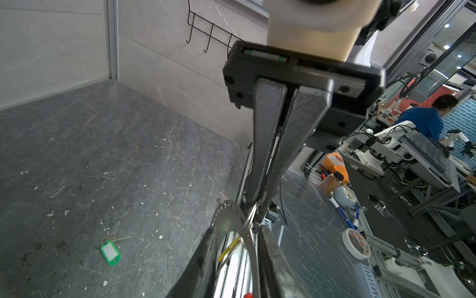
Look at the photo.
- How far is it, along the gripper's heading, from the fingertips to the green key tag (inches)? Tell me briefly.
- 5.8 inches or so.
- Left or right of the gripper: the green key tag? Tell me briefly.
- Left.
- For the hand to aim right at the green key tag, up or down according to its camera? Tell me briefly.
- It has to go down to point at the green key tag.
